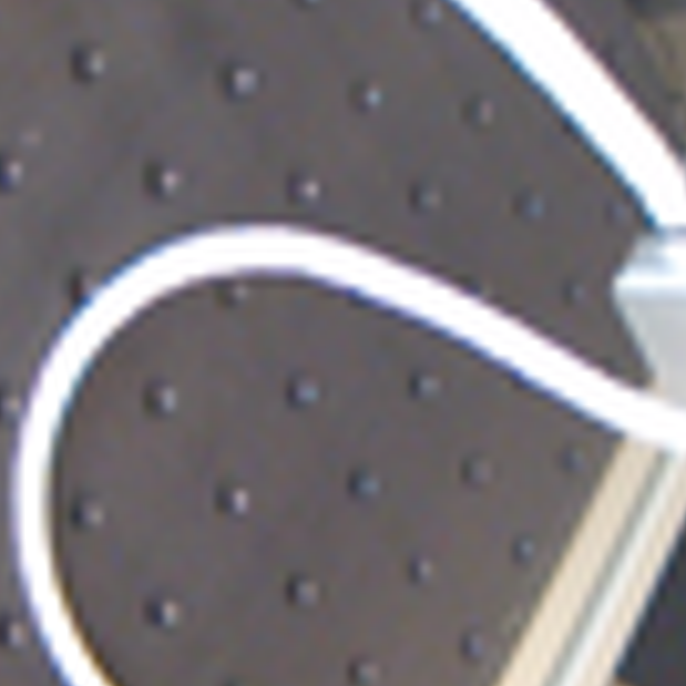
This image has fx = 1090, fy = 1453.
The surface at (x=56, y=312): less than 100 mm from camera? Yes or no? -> No.
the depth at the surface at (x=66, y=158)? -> ~231 mm.
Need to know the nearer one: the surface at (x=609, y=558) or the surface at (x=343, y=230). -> The surface at (x=343, y=230).
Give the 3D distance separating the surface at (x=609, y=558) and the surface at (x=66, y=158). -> ~214 mm.
